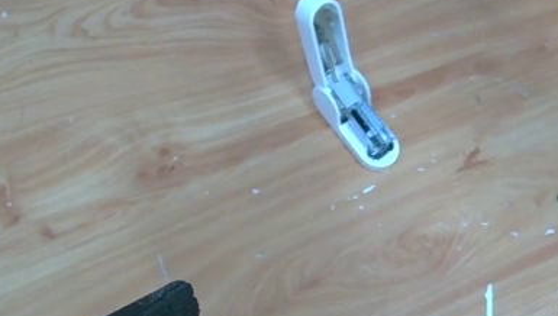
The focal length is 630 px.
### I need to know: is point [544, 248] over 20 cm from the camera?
yes

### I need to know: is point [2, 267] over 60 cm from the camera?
no

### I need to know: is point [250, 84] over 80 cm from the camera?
no

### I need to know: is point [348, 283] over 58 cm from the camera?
no

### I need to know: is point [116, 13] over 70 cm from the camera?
no

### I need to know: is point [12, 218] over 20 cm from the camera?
yes

